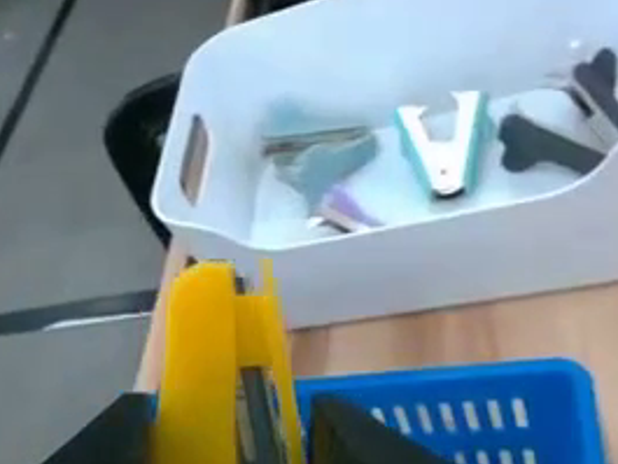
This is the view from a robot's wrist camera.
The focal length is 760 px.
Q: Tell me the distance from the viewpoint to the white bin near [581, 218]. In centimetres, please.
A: 28
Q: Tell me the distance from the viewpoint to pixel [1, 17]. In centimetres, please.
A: 323
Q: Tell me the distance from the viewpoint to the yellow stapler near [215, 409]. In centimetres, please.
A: 10
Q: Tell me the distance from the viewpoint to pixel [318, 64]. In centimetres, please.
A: 39
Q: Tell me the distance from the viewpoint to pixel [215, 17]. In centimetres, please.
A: 250
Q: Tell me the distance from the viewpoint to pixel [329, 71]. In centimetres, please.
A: 39
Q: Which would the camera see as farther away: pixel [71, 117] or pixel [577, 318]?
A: pixel [71, 117]
